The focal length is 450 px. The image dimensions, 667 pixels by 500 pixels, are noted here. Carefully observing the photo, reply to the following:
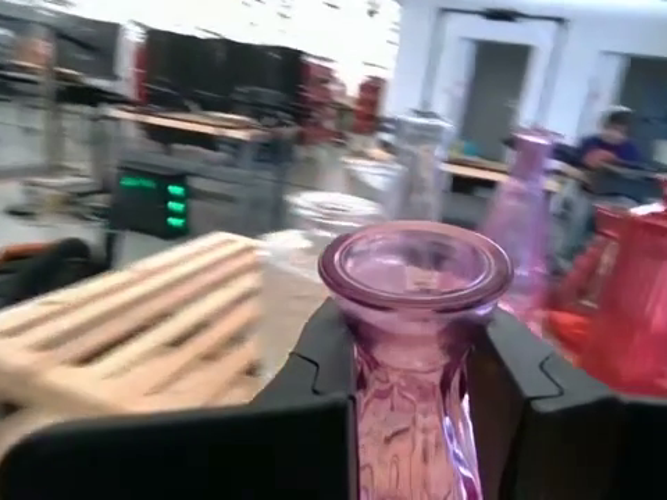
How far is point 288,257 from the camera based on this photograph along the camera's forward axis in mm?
207

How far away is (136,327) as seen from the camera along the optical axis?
0.947ft

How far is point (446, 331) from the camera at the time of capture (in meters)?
0.081

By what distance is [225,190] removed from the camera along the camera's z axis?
142.92 inches

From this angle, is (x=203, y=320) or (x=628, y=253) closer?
(x=628, y=253)

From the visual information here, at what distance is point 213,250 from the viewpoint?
0.425 m

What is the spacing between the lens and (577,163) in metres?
3.207

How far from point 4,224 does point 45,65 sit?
1.187 m

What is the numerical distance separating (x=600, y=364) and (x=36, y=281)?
137.6 cm

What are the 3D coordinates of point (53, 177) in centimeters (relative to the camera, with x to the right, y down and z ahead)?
(-229.3, -60.2, 382.9)

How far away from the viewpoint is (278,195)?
13.002 feet

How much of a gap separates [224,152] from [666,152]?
3.239 metres

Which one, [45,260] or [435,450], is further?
[45,260]

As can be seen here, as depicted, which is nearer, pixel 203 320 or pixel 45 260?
pixel 203 320

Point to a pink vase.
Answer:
(416,278)

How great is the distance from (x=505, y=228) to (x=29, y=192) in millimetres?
4114

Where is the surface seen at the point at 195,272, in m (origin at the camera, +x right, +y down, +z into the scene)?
(-0.111, 0.018, 0.372)

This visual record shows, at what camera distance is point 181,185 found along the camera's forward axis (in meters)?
3.302
